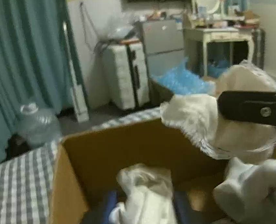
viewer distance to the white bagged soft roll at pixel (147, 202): 0.103 metres
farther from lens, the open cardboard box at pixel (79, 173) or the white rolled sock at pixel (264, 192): the open cardboard box
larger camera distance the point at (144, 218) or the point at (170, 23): the point at (170, 23)
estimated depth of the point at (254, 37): 1.876 metres
